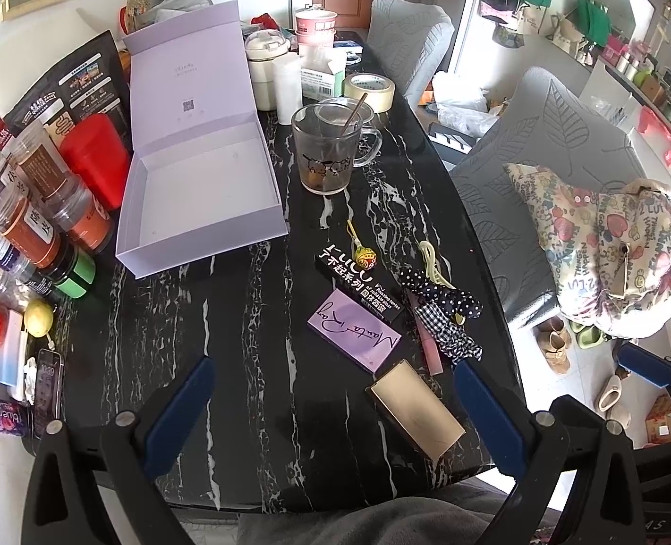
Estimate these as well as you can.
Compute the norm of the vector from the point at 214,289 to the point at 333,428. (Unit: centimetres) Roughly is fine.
~21 centimetres

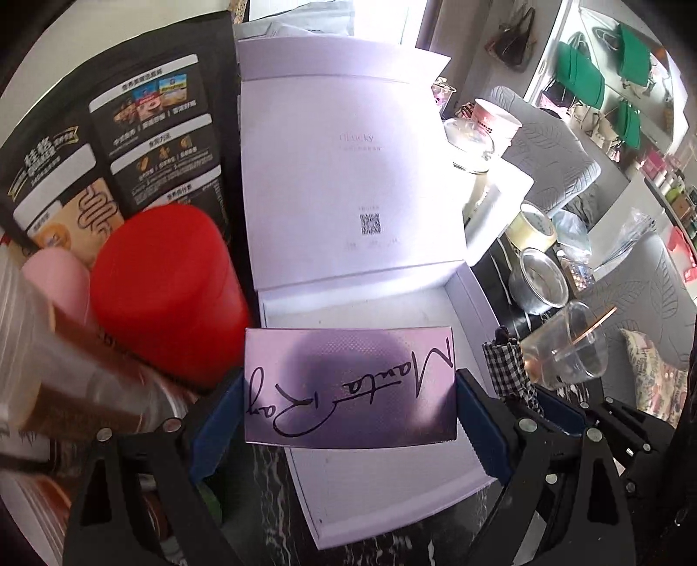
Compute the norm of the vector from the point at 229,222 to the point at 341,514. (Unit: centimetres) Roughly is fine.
~30 centimetres

